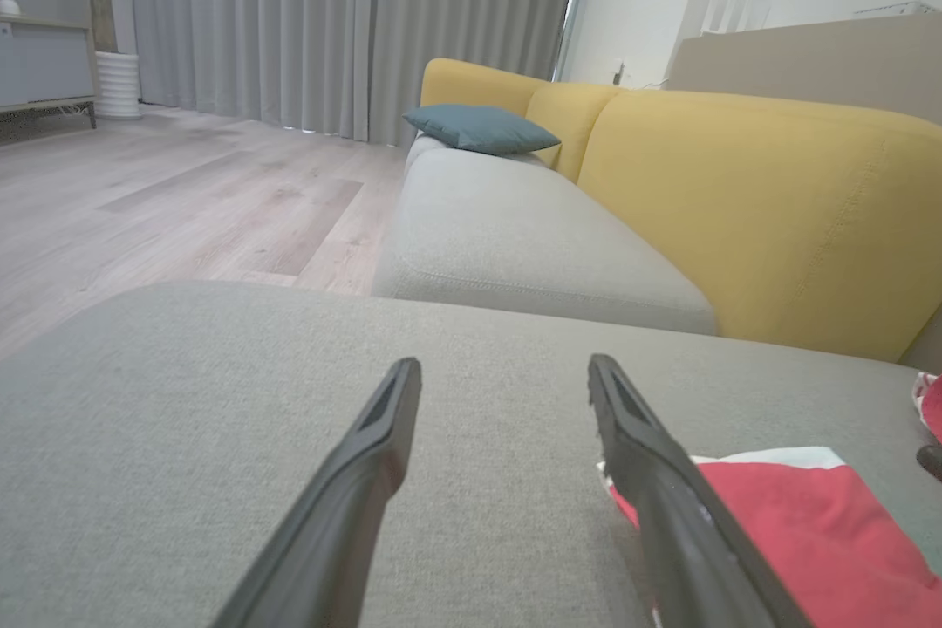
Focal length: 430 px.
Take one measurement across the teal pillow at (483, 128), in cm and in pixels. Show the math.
Actual size ≈ 65.3 cm
Opposite edges: (404, 114), (559, 143)
Size in pixels = √((559 − 404)² + (143 − 114)²) = 158 px
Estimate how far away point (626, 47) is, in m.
2.037
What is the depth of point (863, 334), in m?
0.669
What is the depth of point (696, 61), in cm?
148.3
